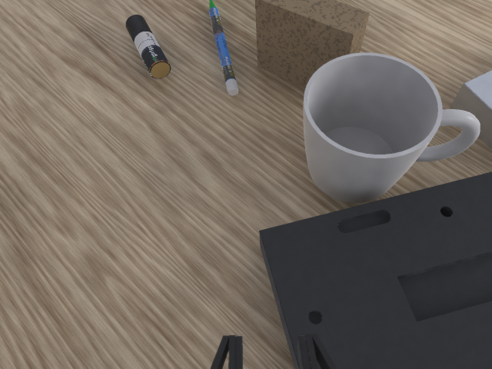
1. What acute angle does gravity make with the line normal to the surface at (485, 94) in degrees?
0°
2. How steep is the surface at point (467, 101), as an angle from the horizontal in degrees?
90°
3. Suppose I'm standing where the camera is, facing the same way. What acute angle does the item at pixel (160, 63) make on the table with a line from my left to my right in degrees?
64°
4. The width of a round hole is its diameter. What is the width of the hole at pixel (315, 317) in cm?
0.7 centimetres
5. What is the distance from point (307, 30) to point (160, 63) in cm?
12.3 centimetres
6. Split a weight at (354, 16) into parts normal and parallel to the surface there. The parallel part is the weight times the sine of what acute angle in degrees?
0°
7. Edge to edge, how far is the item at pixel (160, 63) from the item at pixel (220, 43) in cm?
4.2 centimetres
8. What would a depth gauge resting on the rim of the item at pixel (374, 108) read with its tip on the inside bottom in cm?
6.4 centimetres
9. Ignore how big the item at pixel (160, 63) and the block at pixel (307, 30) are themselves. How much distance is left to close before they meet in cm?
7.2 centimetres
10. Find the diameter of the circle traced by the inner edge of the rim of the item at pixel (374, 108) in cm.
7.4 centimetres
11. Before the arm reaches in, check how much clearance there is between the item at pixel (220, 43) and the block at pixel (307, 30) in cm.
2.1 centimetres
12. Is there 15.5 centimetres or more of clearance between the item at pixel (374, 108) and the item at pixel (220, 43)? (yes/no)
no
